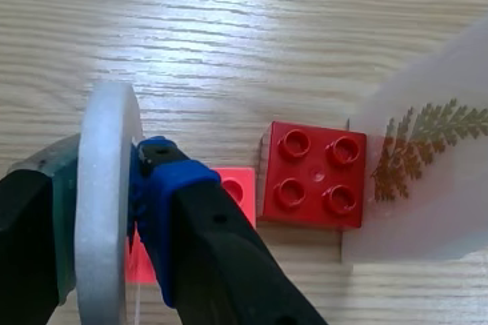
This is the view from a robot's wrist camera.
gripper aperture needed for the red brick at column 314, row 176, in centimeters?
approx. 3.3 centimeters
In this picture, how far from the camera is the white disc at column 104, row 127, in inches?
approx. 3.9 inches
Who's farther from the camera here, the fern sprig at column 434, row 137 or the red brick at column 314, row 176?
the red brick
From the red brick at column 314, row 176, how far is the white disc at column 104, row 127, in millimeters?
approx. 96 millimeters
